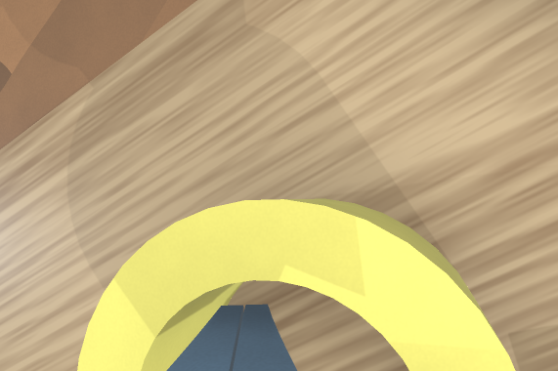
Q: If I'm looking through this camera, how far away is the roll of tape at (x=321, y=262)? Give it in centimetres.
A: Estimated at 9.6 cm.
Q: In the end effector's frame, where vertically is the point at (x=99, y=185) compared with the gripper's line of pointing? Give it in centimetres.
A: 3.1 cm up.
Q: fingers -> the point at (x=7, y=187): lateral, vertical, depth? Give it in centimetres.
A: Move 11.0 cm left, 2.7 cm up and 7.3 cm forward.
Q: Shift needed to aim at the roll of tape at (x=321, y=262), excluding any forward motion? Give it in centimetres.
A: Move the gripper 2.0 cm right and 2.8 cm up.
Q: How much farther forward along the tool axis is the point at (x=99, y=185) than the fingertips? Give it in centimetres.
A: Around 5.8 cm forward.
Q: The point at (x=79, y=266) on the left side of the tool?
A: yes
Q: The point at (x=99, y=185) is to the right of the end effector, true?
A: no
